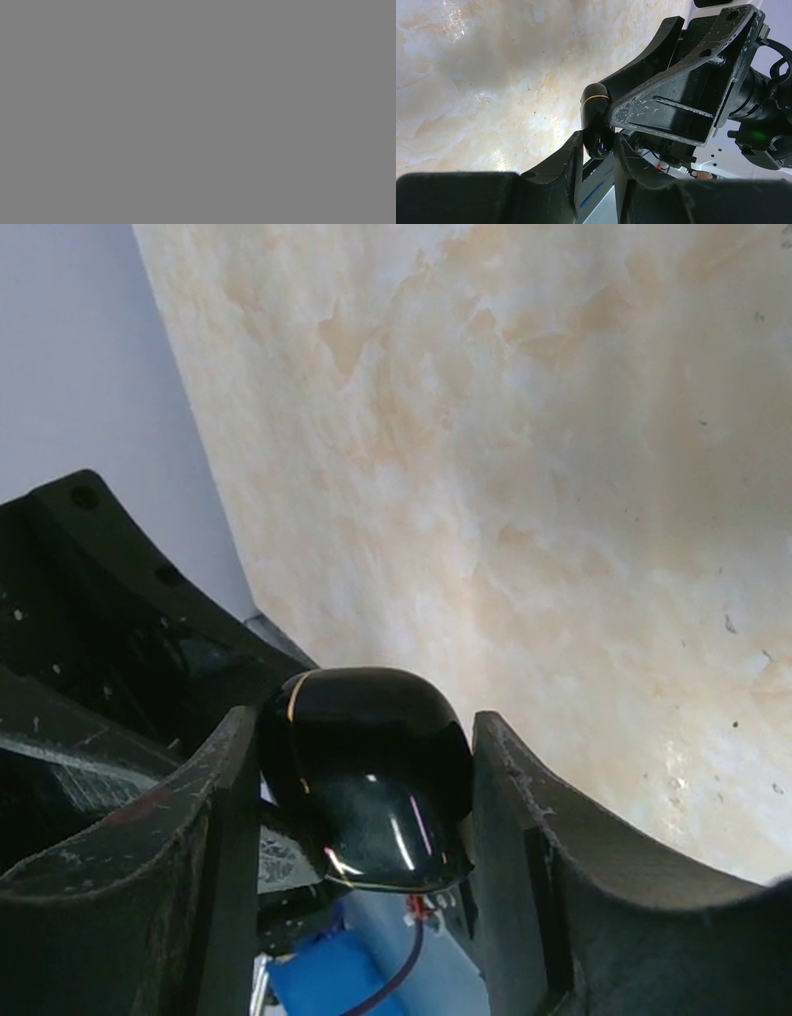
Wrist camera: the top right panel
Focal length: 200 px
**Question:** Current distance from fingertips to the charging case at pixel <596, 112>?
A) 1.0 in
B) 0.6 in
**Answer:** A

